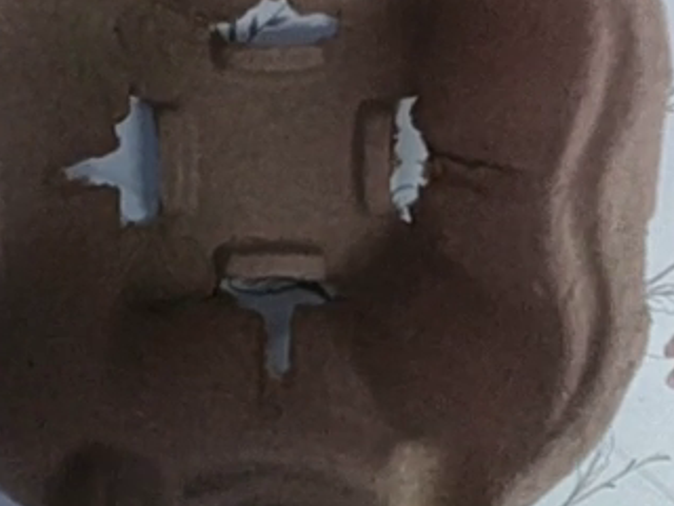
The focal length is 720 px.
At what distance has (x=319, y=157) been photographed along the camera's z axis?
127 millimetres

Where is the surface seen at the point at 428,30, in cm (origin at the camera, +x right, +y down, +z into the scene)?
(1.6, -3.7, 11.6)

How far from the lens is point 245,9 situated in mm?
115

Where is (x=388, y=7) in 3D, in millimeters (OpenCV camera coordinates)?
(9, -41, 115)

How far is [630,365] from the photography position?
95mm

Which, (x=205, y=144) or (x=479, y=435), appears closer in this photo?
(x=479, y=435)

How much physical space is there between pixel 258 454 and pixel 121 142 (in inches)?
2.40

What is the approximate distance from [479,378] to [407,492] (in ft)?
0.067

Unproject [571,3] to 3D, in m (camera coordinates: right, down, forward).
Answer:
(0.031, -0.032, 0.086)

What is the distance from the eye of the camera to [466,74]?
0.111 meters

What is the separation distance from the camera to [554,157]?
91mm

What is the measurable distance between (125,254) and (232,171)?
0.078ft

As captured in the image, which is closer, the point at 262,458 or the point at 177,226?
the point at 262,458

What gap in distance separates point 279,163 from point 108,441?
0.057 m

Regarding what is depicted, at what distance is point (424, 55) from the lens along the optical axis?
119 millimetres

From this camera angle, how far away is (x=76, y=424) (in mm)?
97

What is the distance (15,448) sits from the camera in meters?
0.089

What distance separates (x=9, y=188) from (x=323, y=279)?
0.062 metres

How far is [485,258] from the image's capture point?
11.0cm

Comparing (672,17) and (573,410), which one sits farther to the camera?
(672,17)

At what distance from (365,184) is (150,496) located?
2.55 inches
